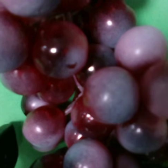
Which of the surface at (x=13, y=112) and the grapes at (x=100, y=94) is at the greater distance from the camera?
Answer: the surface at (x=13, y=112)
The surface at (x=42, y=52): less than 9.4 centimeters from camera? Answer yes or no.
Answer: yes
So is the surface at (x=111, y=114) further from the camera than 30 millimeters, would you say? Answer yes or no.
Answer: yes
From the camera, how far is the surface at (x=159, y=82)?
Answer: 3 inches
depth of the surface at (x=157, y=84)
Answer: 3 inches
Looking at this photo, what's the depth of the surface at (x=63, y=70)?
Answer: 3 inches
